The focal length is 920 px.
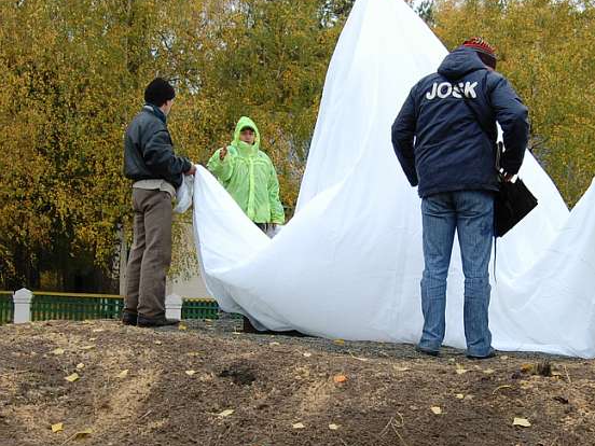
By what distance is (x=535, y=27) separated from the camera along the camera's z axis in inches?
831

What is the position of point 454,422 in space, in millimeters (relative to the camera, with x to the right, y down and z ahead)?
(774, 986, 4433)

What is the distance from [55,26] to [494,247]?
15.0 m

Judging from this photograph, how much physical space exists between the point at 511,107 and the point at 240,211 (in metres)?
2.64

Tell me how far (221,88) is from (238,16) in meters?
1.59

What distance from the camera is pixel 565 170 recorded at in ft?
66.2

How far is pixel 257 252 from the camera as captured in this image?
698 centimetres

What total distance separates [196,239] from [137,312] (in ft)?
2.72

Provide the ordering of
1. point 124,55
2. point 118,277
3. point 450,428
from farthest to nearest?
1. point 118,277
2. point 124,55
3. point 450,428

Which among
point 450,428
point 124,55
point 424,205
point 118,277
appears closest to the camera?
point 450,428

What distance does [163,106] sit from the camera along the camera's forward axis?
722 centimetres

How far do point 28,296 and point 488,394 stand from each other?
14.7 m

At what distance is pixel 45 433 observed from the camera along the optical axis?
462 cm

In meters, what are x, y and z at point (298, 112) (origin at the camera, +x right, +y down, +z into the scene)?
(0.04, -2.44, 20.93)

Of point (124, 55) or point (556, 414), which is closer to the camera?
point (556, 414)

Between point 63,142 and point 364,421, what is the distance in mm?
15656

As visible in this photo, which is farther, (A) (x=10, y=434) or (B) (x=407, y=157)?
(B) (x=407, y=157)

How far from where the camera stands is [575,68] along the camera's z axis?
64.5ft

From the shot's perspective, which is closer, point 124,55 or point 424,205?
point 424,205

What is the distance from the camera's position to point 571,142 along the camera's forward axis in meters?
19.1

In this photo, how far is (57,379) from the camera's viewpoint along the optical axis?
519 cm

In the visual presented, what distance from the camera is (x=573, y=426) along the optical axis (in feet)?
14.6

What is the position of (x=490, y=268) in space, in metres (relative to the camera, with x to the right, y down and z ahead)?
(1.45, 0.34, 6.79)
